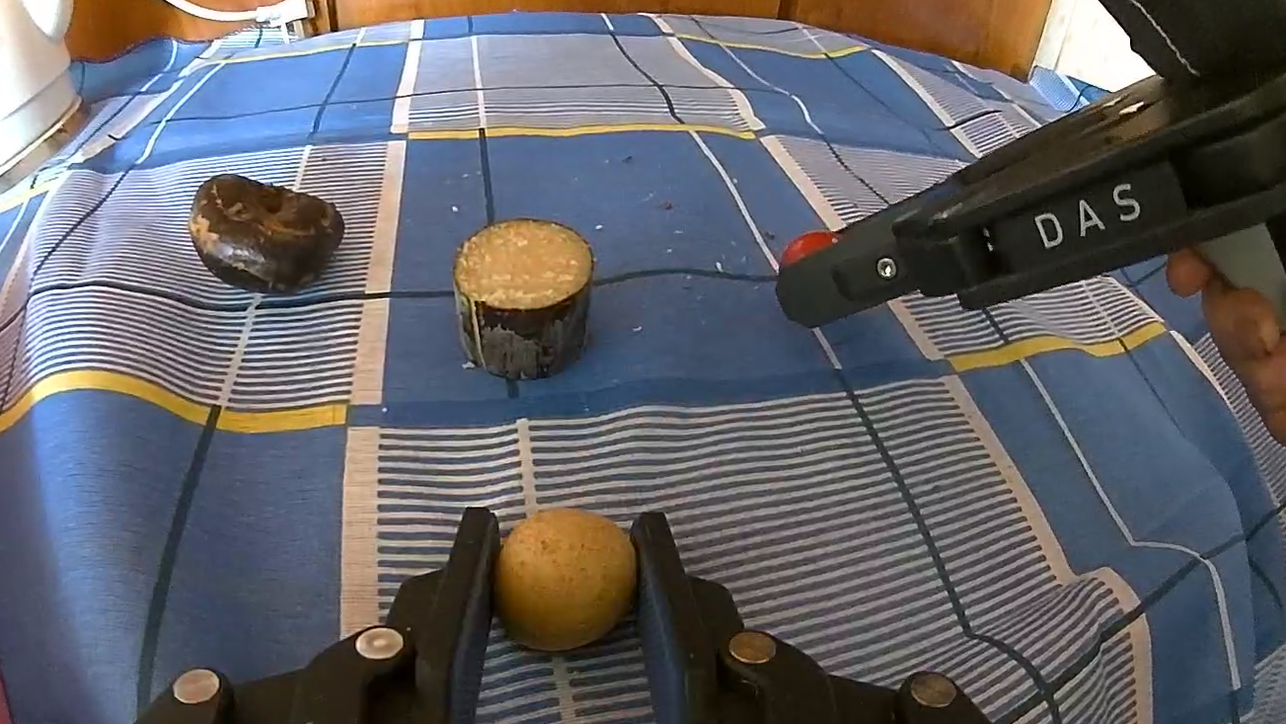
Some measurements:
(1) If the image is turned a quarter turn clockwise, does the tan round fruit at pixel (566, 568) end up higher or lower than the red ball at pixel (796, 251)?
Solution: Higher
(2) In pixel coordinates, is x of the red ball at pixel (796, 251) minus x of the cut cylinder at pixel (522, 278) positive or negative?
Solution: Positive
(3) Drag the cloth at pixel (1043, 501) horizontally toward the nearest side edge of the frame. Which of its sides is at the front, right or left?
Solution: Right
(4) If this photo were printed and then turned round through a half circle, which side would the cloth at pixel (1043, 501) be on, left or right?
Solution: Left
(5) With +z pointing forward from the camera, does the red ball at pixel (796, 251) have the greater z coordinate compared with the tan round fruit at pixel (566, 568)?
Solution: Yes
